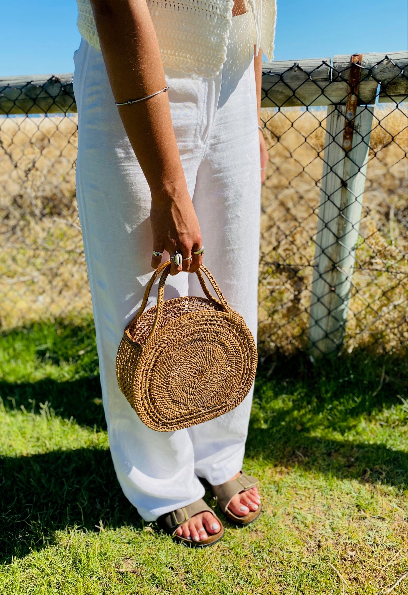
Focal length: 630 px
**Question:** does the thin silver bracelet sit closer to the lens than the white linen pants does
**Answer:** Yes

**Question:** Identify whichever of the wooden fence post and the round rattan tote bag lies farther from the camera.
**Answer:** The wooden fence post

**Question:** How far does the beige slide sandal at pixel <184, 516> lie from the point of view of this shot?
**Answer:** 1.36 metres

